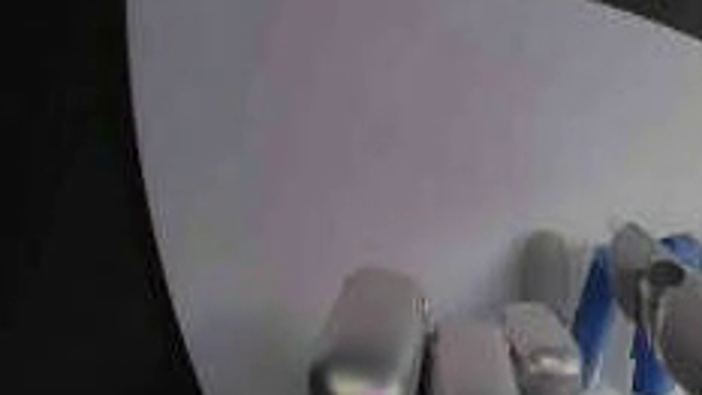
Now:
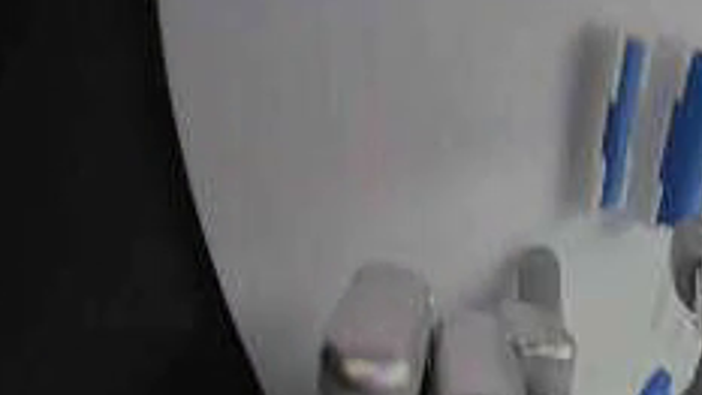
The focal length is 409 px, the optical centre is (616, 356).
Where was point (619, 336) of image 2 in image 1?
out of view
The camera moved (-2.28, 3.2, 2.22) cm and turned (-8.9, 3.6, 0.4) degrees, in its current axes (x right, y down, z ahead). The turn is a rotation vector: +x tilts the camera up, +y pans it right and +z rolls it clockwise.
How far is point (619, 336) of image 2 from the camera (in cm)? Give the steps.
Match in image 1: out of view, so can't triangulate
Estimated depth ≈ 24.9 cm
